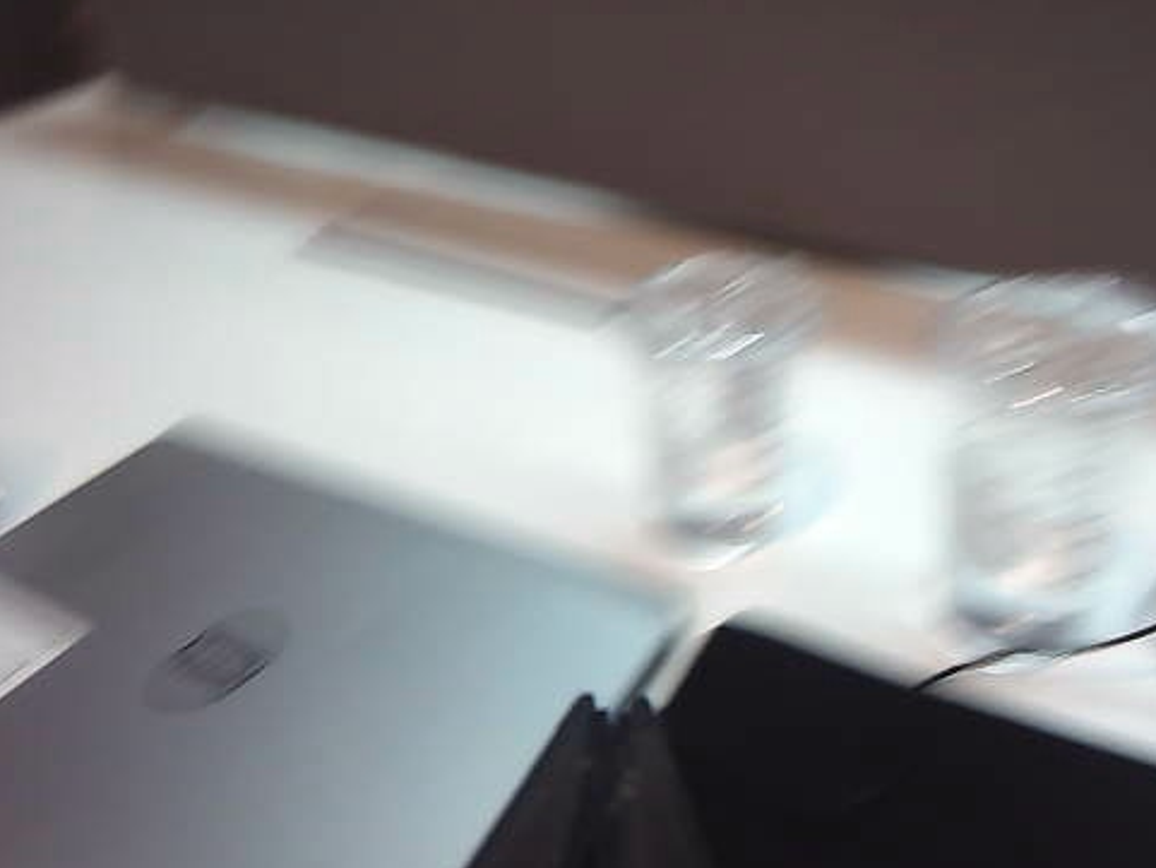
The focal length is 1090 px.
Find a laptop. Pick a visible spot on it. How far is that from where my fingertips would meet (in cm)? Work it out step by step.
Where the fingertips would meet: at (618, 744), depth: about 9.6 cm
Laptop: at (313, 684), depth: about 44.5 cm
Ahead = object depth - fingertip depth = 44.5 - 9.6 = 34.9 cm
Right of the fingertips: about -15.6 cm
Down from the fingertips: about 11.1 cm
Distance = sqrt(ahead^2 + right^2 + down^2) = sqrt(34.9^2 + (-15.6)^2 + 11.1^2) = 39.8 cm
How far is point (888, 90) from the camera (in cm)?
71.1
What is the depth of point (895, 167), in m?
0.737
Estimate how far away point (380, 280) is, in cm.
80.7
